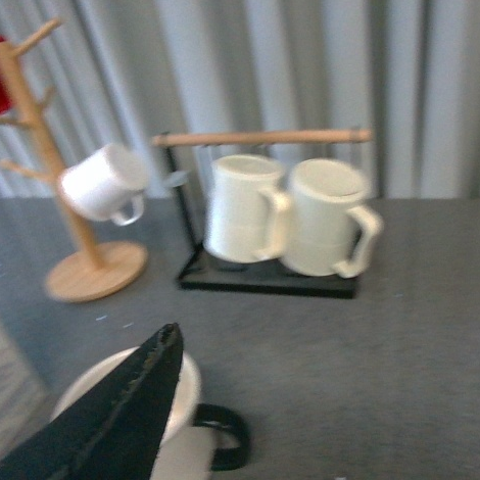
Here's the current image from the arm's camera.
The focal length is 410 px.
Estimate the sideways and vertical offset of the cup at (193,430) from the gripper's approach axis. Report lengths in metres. 0.074 m to the left and 0.180 m down
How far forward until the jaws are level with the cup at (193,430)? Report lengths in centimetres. 9.7 cm
